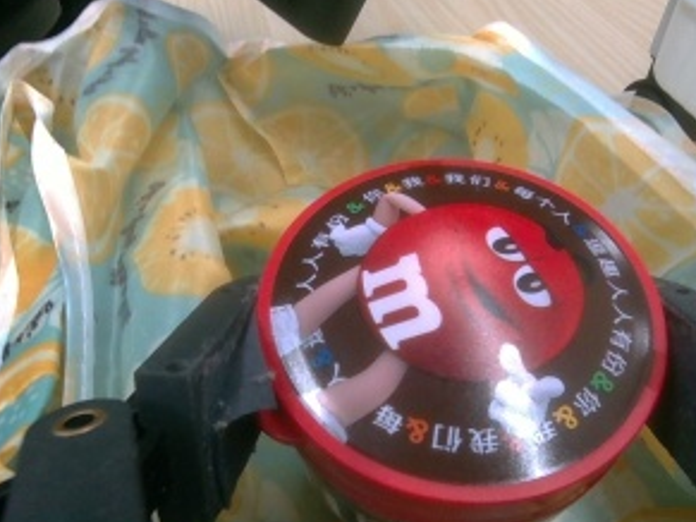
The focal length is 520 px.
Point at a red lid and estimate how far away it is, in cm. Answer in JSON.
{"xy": [460, 341], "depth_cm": 6.9}
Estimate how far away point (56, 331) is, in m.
0.112
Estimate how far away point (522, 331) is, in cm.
6.9
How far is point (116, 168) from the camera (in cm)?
13.6
